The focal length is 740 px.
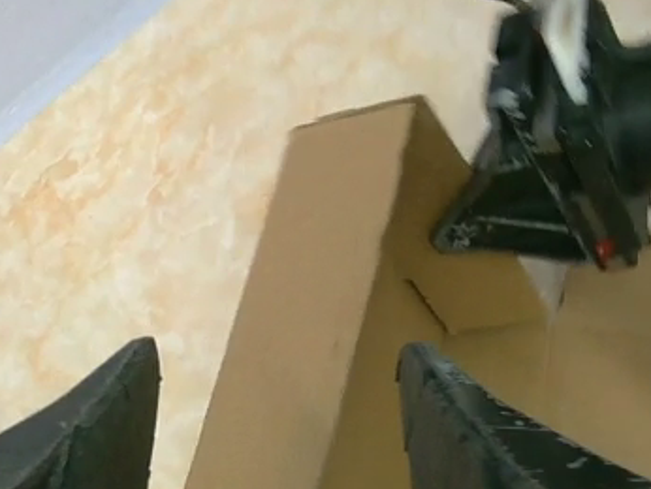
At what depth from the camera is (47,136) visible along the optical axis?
2.090 feet

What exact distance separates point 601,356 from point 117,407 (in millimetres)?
344

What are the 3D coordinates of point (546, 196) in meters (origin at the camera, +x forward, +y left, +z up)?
(0.309, -0.091, 0.020)

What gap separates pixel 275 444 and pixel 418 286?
0.168m

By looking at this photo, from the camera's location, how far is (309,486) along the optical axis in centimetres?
23.4

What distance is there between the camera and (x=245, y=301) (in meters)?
0.286

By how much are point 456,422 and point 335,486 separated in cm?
25.3

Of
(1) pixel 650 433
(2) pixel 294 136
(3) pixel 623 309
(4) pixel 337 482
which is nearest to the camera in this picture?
(2) pixel 294 136

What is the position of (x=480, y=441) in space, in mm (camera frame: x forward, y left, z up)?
(95, -20, -25)

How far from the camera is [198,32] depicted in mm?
635

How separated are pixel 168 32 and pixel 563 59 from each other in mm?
472

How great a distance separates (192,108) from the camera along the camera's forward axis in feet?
1.949

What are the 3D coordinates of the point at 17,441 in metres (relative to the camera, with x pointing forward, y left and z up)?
(0.092, 0.040, -0.025)

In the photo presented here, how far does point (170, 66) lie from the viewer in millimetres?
625

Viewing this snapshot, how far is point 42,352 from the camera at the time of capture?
1.737ft

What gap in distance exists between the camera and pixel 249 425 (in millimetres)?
257

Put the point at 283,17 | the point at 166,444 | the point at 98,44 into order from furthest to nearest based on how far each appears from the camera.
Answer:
the point at 98,44 > the point at 283,17 > the point at 166,444

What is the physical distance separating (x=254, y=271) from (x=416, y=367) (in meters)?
0.162

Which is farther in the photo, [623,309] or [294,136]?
[623,309]

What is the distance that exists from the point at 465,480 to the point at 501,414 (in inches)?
0.49

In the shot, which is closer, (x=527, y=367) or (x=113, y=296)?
(x=527, y=367)

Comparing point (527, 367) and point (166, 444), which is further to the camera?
point (166, 444)

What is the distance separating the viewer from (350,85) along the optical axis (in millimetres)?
552
